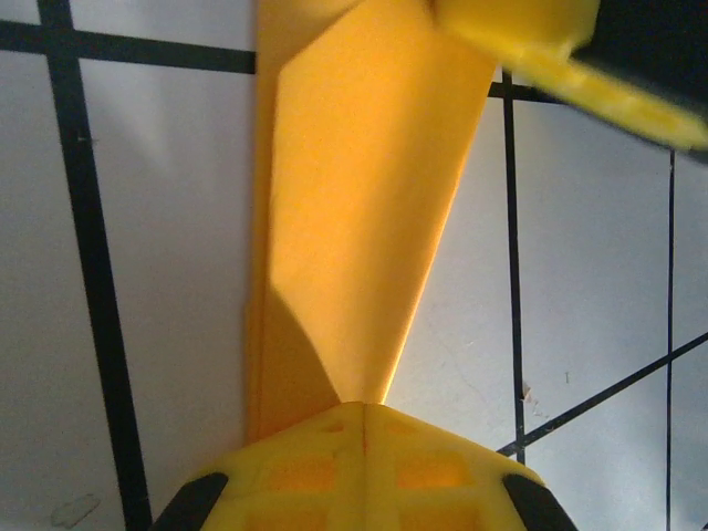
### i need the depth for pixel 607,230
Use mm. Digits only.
147

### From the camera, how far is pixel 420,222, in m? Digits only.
0.099

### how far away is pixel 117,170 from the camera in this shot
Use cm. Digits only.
6.8

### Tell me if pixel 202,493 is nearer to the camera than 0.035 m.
No.

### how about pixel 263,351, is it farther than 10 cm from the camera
No.

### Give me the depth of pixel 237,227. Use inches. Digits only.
3.1

